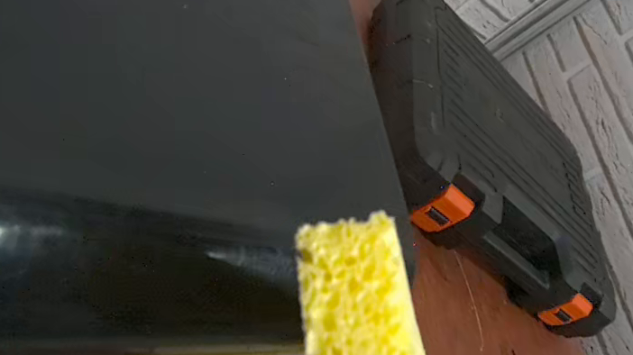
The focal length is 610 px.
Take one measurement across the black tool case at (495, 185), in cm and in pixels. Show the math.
Actual span ≈ 39.4 cm
Endpoints: (370, 45), (613, 318)
Apparent span = √((613 - 370)² + (318 - 45)²) = 365 px
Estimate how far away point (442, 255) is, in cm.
60.4
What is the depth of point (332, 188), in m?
0.203
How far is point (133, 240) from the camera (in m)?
0.146
